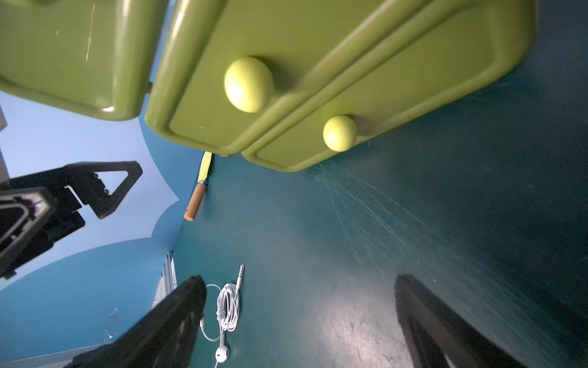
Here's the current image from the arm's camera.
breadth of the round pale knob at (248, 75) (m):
0.023
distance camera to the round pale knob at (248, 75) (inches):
3.8
